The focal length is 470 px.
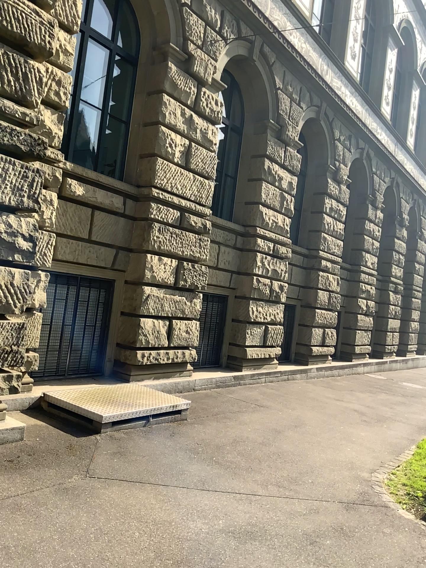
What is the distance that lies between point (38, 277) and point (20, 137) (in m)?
1.36

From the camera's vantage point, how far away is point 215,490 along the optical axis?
396 centimetres

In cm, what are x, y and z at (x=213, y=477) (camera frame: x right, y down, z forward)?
(1, 177, 419)

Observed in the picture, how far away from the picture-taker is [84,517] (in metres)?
3.27

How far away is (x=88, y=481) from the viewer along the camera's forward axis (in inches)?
150

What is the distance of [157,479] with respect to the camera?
4.00m

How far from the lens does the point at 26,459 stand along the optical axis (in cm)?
404

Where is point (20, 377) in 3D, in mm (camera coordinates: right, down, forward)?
(-1920, 992, 4719)

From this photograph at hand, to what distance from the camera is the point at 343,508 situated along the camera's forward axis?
3.84m

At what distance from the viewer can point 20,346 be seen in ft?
15.1

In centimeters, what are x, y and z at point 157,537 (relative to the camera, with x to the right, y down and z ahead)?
(-36, 172, 313)

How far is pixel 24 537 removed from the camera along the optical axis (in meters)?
2.93

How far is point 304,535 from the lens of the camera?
339 centimetres

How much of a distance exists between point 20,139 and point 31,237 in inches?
36.8
